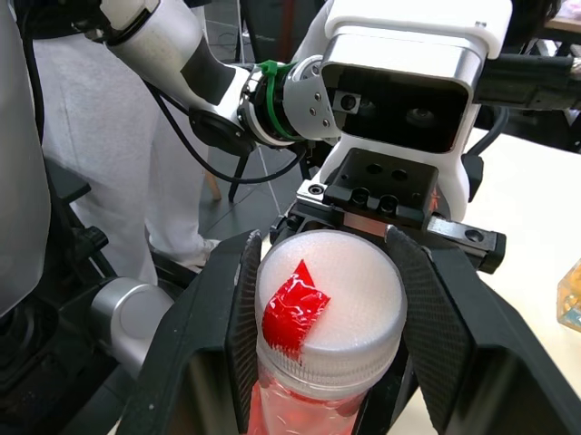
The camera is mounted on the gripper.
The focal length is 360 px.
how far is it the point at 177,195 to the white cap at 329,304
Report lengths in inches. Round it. 39 inches
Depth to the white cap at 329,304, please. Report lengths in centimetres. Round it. 8 centimetres
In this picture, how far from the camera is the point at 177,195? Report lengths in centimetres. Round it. 100 centimetres
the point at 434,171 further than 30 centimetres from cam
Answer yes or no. no
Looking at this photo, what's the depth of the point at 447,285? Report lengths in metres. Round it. 0.07 metres
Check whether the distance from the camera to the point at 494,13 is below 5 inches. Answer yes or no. yes
